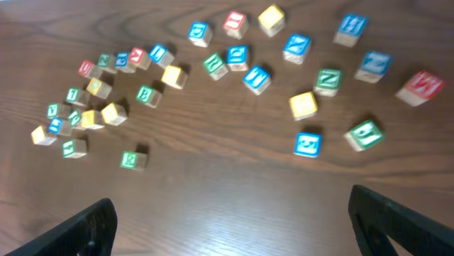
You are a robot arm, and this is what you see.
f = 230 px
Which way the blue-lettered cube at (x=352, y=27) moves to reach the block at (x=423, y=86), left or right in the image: right.
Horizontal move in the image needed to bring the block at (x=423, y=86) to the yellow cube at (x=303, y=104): left.
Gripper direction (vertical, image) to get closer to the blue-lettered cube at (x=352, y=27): up.
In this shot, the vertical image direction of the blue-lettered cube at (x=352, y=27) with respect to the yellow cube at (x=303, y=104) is up.
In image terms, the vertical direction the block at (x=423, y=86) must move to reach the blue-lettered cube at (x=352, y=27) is up.
